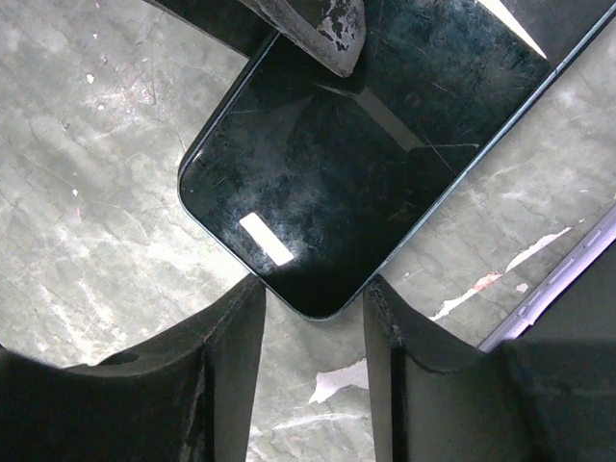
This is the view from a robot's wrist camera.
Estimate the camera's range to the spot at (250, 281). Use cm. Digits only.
13.3

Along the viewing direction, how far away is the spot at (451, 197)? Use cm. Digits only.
14.0

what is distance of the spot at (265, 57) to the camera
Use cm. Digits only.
12.7

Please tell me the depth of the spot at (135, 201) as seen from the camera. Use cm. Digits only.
16.6

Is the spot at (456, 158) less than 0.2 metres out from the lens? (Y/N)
Y.

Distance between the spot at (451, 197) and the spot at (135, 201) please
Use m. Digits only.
0.119

